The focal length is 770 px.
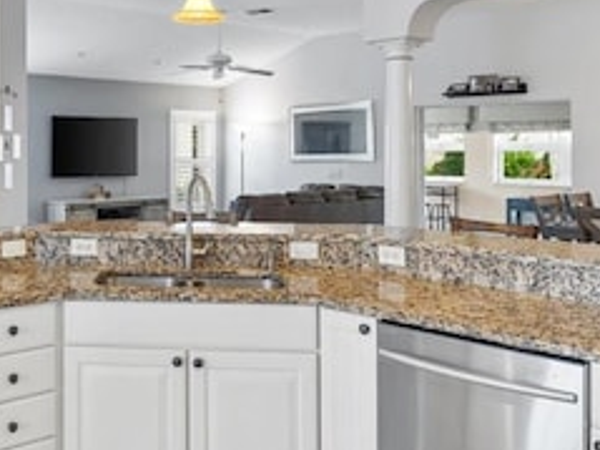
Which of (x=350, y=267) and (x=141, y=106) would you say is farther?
(x=141, y=106)

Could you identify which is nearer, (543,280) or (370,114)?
(543,280)

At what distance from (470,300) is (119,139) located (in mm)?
7699

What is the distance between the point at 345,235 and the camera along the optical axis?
3368 mm

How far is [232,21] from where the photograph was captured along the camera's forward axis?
27.5ft

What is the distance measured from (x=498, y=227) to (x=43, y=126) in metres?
5.72

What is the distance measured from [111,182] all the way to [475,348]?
8151 mm

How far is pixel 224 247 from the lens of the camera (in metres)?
3.25

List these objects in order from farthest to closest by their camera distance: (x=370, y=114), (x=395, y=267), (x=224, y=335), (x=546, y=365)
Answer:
(x=370, y=114), (x=395, y=267), (x=224, y=335), (x=546, y=365)

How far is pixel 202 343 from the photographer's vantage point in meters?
2.66

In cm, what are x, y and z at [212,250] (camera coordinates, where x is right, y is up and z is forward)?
(-38, -10, 324)

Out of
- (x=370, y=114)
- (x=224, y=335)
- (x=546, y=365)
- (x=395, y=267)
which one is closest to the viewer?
(x=546, y=365)

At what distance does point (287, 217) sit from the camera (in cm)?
758

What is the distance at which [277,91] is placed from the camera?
34.3 feet

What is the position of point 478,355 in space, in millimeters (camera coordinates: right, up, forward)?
(465, -352, 2356)

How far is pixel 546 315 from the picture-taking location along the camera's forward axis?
2554mm

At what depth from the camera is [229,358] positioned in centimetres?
268

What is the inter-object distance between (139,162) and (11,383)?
7878mm

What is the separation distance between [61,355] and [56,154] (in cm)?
700

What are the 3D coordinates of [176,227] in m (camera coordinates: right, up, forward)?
(-0.54, -0.01, 3.32)

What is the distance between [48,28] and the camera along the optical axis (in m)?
7.49

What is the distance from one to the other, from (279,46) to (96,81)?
240 cm

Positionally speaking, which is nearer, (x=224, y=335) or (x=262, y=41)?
(x=224, y=335)
